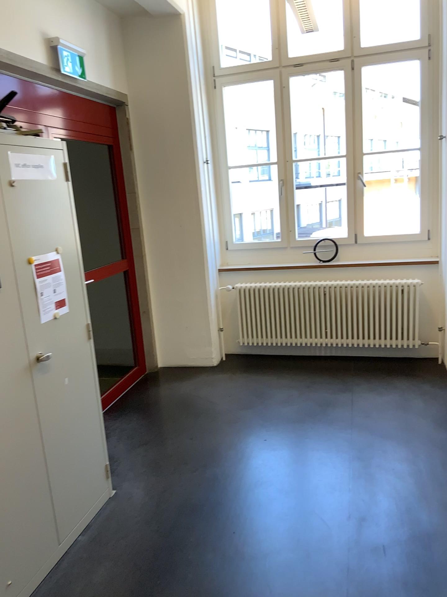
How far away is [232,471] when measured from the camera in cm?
288

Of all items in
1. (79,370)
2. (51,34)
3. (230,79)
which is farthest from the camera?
(230,79)

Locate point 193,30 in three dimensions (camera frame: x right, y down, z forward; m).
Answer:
(-0.25, -2.21, 4.20)

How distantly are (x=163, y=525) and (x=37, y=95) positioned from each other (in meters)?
2.59

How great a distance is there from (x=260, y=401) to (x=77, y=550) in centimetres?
180

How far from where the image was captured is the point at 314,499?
2.56 metres

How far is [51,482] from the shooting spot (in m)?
2.23

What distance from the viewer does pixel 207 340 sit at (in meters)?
4.63

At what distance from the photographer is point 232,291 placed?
4750 mm

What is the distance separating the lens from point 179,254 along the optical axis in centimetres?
449

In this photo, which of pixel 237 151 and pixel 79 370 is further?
pixel 237 151

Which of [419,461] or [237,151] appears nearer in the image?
[419,461]

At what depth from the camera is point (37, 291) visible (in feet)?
7.06

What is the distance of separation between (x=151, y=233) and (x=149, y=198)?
1.03 feet

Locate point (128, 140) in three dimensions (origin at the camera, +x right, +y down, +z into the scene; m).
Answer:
(-0.81, -1.31, 4.27)

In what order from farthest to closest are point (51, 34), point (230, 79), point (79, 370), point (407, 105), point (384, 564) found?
point (230, 79)
point (407, 105)
point (51, 34)
point (79, 370)
point (384, 564)

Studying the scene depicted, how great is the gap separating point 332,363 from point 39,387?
295 centimetres

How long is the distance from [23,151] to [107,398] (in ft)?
7.95

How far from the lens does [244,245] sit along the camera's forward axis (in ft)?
16.2

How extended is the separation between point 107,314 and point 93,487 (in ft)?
7.47

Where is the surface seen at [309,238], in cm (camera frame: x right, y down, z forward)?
(85, -52, 481)

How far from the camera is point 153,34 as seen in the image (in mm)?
4125

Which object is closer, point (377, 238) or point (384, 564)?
point (384, 564)
